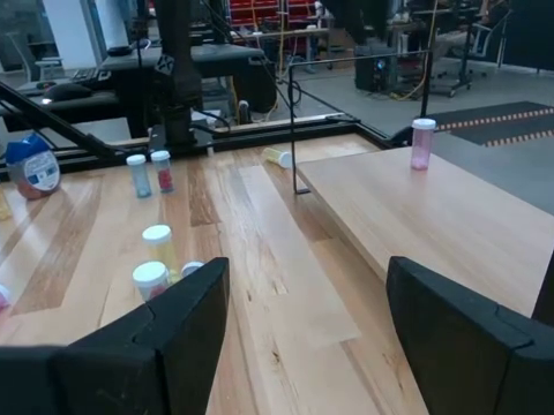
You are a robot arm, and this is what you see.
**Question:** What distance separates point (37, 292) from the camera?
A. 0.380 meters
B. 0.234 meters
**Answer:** A

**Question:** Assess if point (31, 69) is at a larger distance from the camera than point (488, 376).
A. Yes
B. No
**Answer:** A

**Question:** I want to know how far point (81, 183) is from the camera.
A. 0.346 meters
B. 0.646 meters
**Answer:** B

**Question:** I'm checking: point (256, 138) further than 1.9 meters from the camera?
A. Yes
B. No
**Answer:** B

